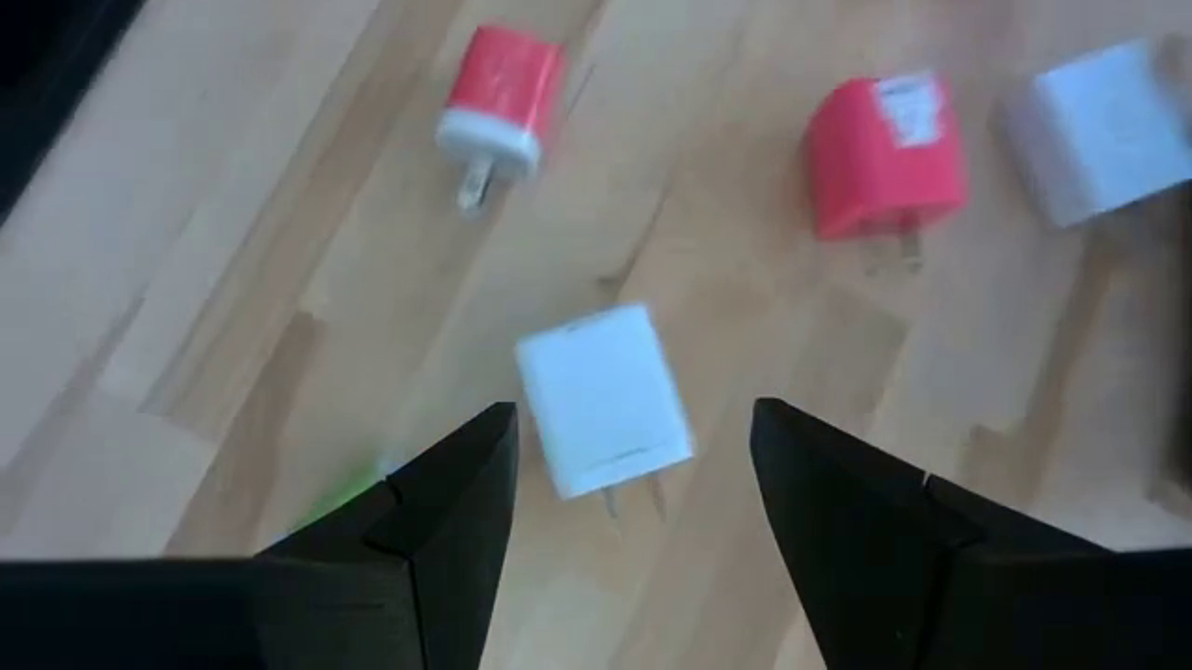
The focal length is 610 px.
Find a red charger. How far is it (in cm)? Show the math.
Position in the image: (883, 133)
Endpoints: (876, 81), (894, 232)
Apparent span = √((894 - 876)² + (232 - 81)²) = 152 px
Actual span ≈ 4.4 cm
Depth = focal length · actual span / apparent span = 610 · 4.4 / 152 = 17.7 cm
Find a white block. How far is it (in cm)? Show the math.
Position in the image: (606, 406)
Endpoints: (577, 320), (630, 479)
Apparent span = √((630 - 577)² + (479 - 320)²) = 168 px
Actual span ≈ 4.4 cm
Depth = focal length · actual span / apparent span = 610 · 4.4 / 168 = 16.0 cm
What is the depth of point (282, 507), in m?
0.182
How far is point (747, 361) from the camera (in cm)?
19.0
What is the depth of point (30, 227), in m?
0.192
